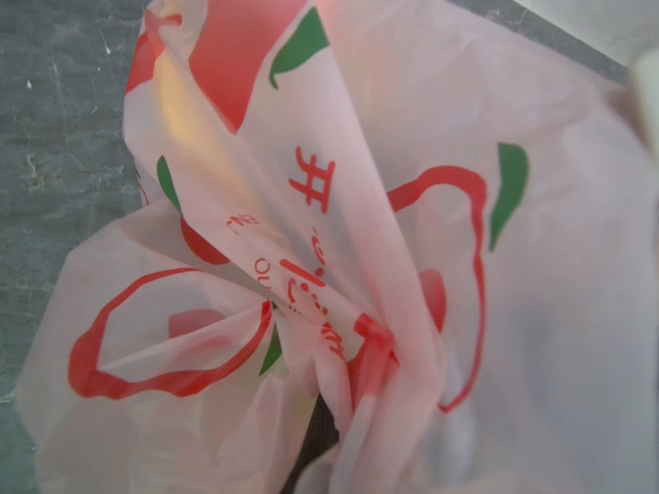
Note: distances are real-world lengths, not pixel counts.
Q: How far would I have to move to get from the spot at x=35, y=194 to the spot at x=16, y=115 in a straight line? No need to be exact.
A: 5cm
Q: Which one is deeper in the image, the spot at x=40, y=308 or the spot at x=328, y=439?
A: the spot at x=40, y=308
Q: Please report the distance between the lens and the spot at x=16, y=115. No need to be exact.
A: 19cm
Q: does the spot at x=40, y=190 exceed 10cm in distance from the camera
(Y/N)
A: Y
Q: the spot at x=65, y=34 further than 42cm from cam
(Y/N)
A: N
